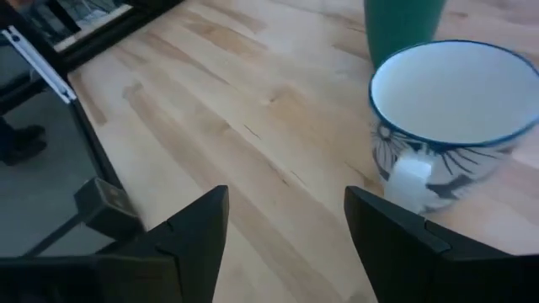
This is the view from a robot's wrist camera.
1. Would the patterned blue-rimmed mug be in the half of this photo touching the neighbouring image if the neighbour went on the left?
No.
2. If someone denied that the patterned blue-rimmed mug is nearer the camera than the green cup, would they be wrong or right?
Wrong.
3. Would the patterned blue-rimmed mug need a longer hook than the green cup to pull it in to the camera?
No.
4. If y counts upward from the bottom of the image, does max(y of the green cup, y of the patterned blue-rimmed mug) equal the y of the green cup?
Yes.
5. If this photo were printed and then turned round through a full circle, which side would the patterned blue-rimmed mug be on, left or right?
Right.
